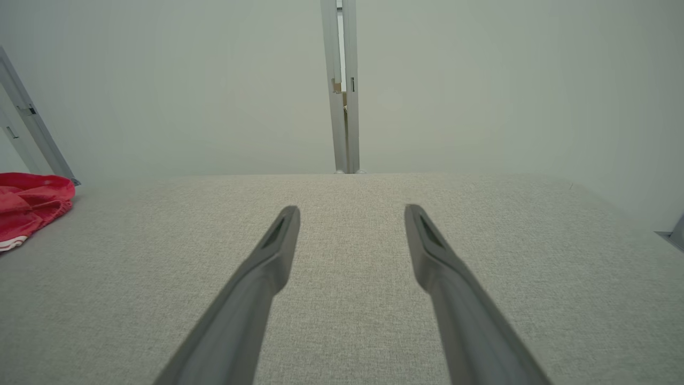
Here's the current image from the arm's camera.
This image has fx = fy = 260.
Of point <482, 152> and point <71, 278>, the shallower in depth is point <71, 278>.
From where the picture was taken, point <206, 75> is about 703 mm away.
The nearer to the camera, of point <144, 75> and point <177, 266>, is point <177, 266>.
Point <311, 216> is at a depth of 358 mm.
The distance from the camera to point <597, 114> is 641 mm.
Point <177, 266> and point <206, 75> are 603 mm apart.
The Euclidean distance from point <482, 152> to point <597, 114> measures 282 mm.
